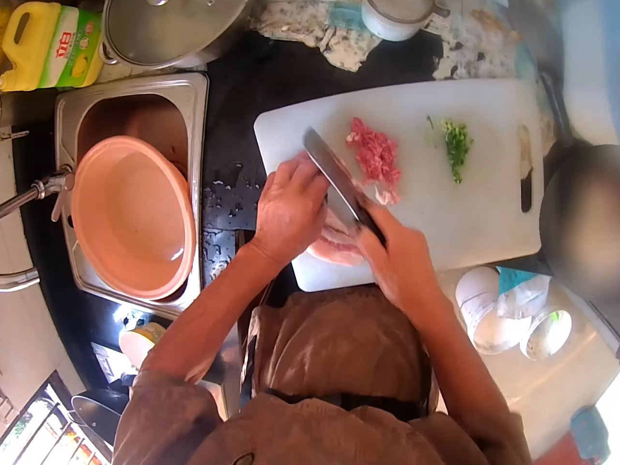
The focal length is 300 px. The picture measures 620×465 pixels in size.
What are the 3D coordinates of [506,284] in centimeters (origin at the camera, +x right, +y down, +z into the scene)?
(65.2, 15.6, 81.8)

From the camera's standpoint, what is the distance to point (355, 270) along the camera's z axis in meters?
0.466

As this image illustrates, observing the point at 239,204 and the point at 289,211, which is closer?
the point at 289,211

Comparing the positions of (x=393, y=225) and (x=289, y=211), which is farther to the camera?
(x=289, y=211)

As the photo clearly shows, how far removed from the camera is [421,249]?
1.014 feet

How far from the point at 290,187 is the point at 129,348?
0.493 metres

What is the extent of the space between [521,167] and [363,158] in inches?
10.38

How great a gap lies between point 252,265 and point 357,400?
219 mm

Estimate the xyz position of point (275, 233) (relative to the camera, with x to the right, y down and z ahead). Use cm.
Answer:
(-4.2, 0.1, 36.6)

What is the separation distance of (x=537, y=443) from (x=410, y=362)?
2970 millimetres

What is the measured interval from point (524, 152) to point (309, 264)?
40.1 cm

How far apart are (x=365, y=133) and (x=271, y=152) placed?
5.29 inches

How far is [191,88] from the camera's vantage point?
39.7 cm

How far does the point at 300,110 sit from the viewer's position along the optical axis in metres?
0.398

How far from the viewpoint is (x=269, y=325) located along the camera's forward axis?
0.498 metres

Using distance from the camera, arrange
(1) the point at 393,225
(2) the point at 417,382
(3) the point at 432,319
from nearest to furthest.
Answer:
(3) the point at 432,319, (1) the point at 393,225, (2) the point at 417,382

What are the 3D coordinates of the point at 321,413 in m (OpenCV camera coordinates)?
(0.012, 0.173, 0.248)

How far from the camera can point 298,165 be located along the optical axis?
36.6 centimetres

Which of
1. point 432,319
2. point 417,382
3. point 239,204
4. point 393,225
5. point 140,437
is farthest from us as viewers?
point 239,204

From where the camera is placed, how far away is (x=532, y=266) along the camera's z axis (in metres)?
0.864

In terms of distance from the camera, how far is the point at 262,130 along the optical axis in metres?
0.411

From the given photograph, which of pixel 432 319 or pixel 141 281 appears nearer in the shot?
pixel 432 319

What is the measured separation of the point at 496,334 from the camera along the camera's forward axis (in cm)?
115.0
